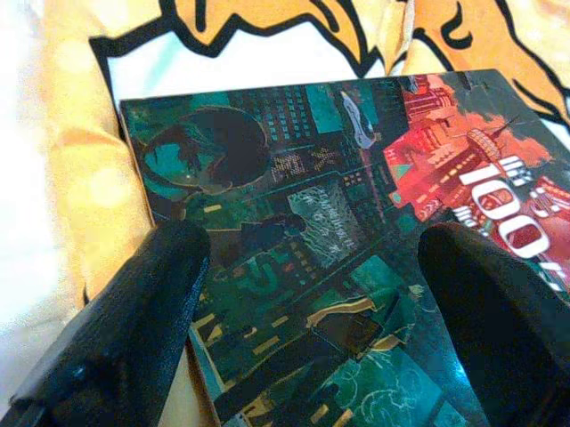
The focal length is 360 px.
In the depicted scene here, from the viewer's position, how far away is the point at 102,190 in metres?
0.102

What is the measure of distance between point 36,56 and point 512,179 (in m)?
0.187

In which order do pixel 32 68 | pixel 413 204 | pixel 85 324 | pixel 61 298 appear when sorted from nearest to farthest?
pixel 85 324 < pixel 61 298 < pixel 32 68 < pixel 413 204

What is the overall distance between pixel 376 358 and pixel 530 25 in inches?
9.76

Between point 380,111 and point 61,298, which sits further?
point 380,111

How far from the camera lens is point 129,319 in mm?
61

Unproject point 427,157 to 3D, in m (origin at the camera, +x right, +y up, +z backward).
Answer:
(0.058, 0.023, -0.150)

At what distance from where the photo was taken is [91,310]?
64 millimetres

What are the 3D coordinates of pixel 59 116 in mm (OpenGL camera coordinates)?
(-69, 29, -109)

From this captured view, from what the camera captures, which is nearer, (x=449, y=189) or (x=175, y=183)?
(x=175, y=183)

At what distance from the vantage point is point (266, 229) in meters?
0.113

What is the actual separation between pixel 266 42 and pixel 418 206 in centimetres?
8.9

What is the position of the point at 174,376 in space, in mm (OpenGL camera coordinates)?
(-26, -38, -83)

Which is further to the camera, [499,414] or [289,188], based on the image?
[289,188]

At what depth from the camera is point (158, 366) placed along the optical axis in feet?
0.232

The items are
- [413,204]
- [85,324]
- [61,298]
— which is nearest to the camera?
[85,324]

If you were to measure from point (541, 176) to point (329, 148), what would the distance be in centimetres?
10.5

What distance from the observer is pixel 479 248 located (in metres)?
0.080

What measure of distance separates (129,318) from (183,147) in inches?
2.59

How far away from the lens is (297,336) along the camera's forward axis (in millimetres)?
100

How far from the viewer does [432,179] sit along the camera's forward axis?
0.146 meters

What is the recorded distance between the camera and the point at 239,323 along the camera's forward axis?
0.320 feet

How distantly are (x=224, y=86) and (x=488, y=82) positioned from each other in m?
0.141
